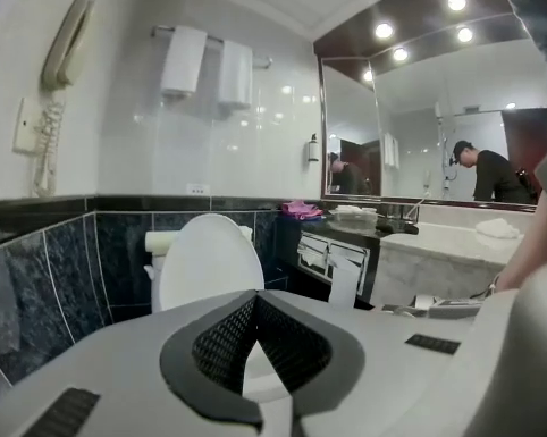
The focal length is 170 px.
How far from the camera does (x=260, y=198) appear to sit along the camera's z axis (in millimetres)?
841

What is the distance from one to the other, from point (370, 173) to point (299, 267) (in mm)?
777

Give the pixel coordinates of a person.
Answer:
[491, 171]

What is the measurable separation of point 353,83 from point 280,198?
40.36 inches

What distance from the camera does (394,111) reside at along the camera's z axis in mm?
964

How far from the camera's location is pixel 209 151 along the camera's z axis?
665 millimetres

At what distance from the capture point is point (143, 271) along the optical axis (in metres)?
0.579

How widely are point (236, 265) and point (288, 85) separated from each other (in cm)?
100.6

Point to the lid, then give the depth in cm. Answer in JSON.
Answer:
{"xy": [208, 257], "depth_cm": 52.6}

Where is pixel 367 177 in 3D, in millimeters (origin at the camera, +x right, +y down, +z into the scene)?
(619, -259, 1051)

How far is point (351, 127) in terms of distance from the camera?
1.041 meters

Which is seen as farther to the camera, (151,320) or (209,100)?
(209,100)

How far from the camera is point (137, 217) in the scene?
543 mm

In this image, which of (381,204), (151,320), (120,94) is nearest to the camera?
(151,320)

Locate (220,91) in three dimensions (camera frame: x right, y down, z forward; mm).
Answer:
(-209, -524, 578)

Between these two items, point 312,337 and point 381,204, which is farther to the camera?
point 381,204

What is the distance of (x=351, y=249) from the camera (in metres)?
0.574

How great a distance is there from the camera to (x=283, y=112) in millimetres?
851

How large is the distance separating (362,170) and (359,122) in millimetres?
347
